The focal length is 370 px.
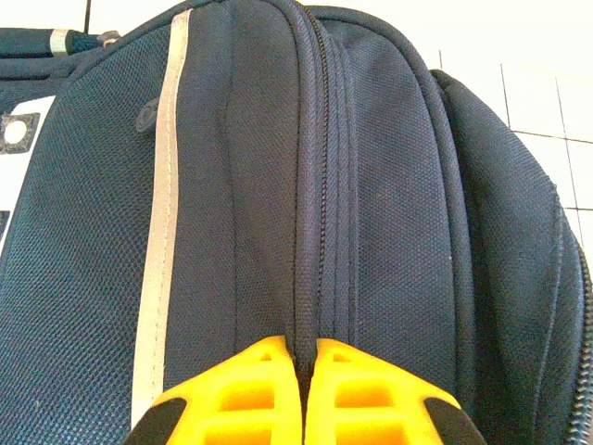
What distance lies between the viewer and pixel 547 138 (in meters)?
0.495

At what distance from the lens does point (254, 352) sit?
0.081m

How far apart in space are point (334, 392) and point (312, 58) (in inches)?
3.48

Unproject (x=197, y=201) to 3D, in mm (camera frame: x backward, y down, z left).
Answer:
(-121, -8, 32)

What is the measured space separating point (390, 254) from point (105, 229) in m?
0.095

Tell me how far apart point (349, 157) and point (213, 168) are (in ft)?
0.148

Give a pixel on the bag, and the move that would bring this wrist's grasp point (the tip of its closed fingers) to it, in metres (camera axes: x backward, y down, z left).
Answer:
(389, 184), offset (-0.029, -0.048, -0.030)

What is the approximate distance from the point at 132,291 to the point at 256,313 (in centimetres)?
4.2

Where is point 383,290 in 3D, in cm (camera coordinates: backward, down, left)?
(-11.2, 2.0, -2.7)

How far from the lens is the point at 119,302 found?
0.115 m

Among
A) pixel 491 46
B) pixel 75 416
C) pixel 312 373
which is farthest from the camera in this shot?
pixel 491 46

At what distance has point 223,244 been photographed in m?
0.116

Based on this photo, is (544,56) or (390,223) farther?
(544,56)

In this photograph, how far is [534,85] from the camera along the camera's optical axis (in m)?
0.506

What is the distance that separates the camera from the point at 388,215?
0.119 meters

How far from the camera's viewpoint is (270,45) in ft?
0.381

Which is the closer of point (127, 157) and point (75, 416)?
point (75, 416)

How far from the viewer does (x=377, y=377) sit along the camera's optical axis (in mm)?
71
